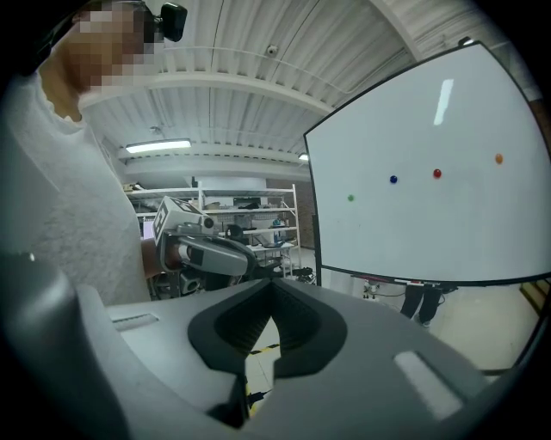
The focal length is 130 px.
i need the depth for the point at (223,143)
2322 mm.

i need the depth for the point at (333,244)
698 mm.

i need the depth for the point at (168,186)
2823 mm.

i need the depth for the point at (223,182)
3910 mm.

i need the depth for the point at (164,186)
2762 mm.

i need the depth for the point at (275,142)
2579 mm.

